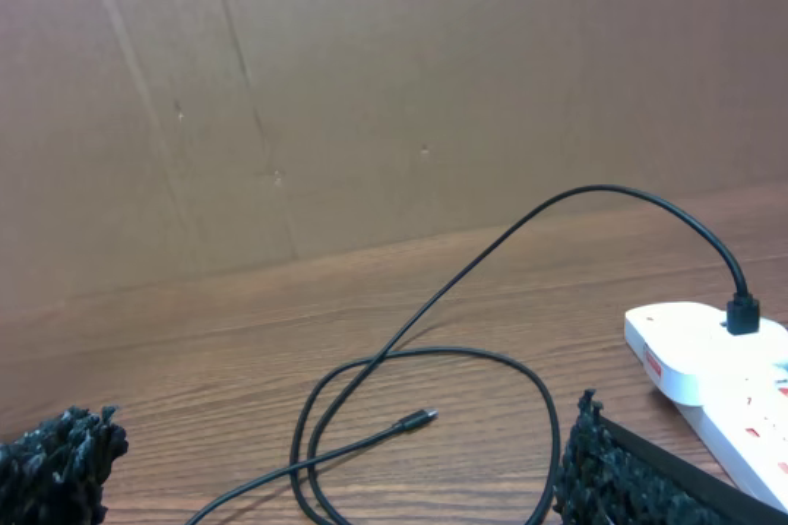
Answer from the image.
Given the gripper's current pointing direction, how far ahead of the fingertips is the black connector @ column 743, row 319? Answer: about 15.3 cm
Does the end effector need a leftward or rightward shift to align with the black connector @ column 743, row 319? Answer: right
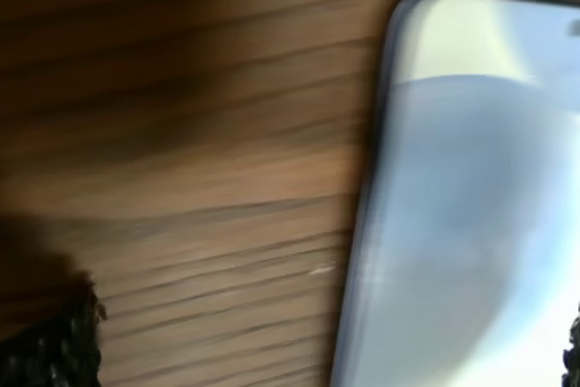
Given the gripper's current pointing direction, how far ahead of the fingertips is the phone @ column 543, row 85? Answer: about 2.7 cm
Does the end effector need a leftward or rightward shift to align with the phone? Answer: right
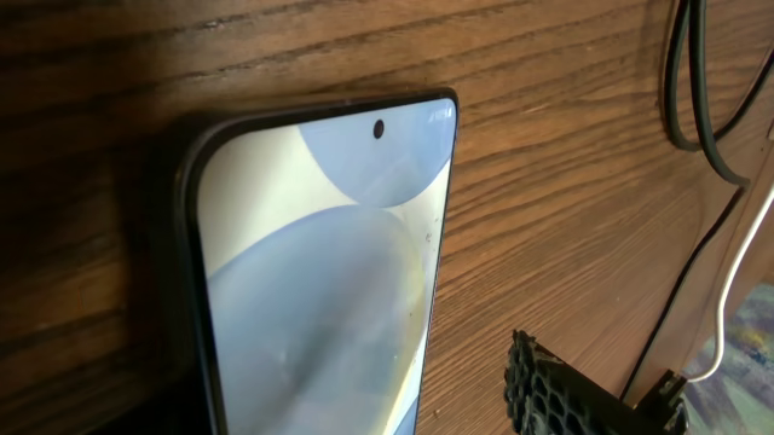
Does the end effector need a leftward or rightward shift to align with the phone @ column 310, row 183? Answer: left
